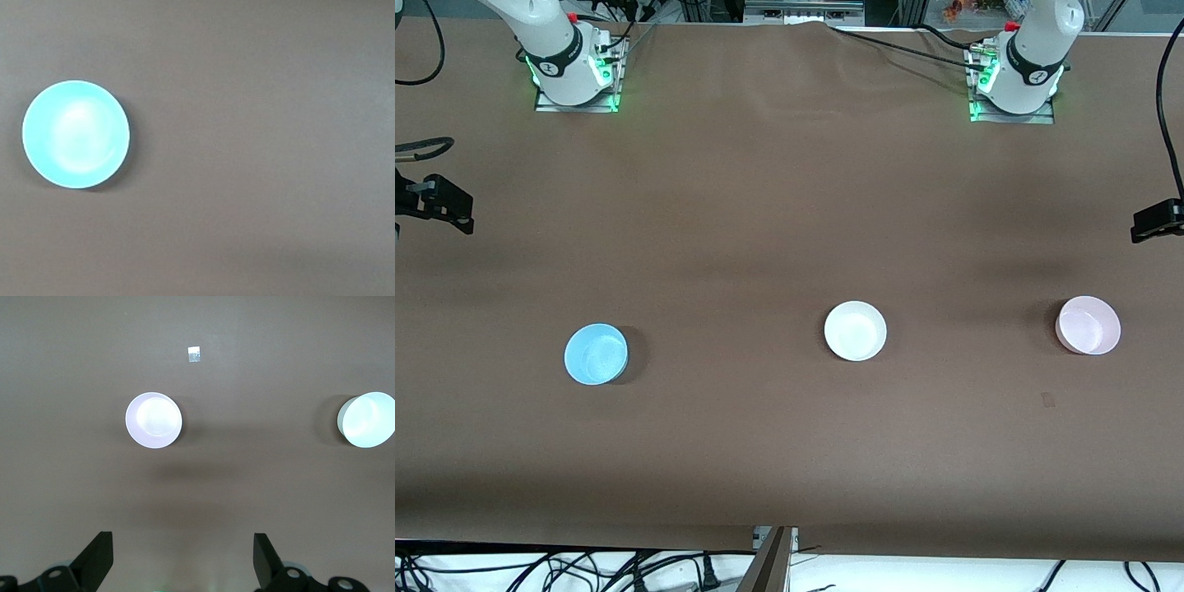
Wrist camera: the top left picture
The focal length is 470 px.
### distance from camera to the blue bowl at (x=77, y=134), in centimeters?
around 55.0 centimeters

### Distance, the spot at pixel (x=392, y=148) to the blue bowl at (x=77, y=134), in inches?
around 15.2 inches

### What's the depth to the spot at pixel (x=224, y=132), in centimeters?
around 57.8 centimeters

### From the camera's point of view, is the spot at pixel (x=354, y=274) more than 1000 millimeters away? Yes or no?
no

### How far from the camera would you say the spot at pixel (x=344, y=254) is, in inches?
around 23.6 inches

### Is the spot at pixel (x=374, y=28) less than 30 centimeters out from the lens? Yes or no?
no

